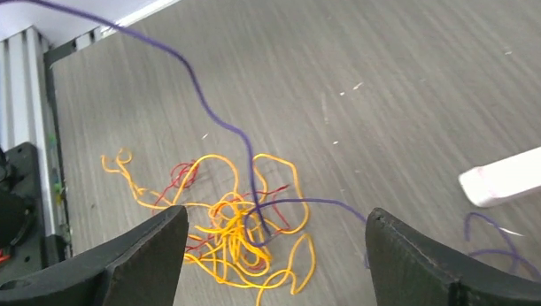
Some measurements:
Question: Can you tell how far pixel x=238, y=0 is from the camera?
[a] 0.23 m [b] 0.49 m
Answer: b

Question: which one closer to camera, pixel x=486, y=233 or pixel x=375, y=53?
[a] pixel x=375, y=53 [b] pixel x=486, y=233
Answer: b

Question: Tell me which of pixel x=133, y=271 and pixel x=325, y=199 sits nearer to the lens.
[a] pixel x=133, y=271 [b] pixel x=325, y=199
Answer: a

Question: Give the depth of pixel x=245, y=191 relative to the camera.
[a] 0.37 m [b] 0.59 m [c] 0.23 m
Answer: a

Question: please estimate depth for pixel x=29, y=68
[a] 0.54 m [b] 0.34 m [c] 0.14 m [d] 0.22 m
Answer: a

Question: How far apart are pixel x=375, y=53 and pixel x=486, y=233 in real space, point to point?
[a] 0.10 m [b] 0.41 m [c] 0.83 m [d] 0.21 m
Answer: d

